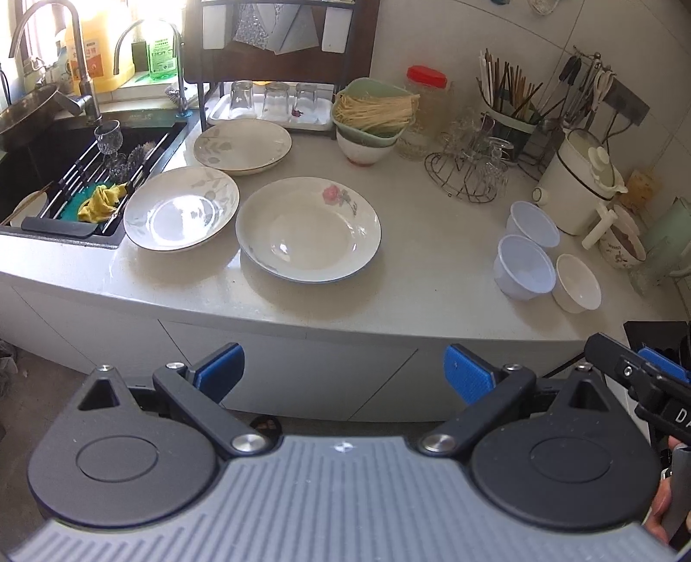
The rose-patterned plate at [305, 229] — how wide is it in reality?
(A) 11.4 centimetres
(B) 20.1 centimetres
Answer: (B)
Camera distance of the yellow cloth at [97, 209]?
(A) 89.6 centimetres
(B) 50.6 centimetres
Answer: (B)
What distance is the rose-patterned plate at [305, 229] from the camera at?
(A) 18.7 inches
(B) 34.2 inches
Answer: (A)
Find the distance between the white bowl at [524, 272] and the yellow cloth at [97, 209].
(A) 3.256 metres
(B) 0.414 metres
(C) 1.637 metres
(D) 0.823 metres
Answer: (D)
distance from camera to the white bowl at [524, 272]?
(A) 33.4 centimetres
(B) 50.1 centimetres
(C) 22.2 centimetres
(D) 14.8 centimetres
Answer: (B)
